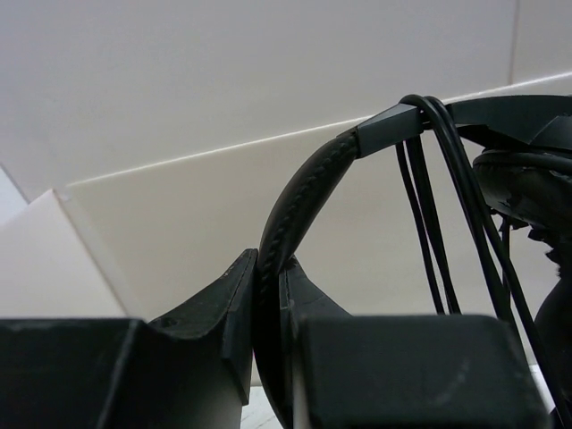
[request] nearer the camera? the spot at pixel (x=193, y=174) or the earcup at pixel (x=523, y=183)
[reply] earcup at pixel (x=523, y=183)
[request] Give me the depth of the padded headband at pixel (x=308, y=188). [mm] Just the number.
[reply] 110
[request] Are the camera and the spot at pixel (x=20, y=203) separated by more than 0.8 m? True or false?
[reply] false
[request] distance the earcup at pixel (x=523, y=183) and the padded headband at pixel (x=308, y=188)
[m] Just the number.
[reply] 0.079
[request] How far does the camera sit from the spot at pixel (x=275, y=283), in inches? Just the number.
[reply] 4.3
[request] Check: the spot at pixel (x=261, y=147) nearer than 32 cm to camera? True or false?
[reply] false
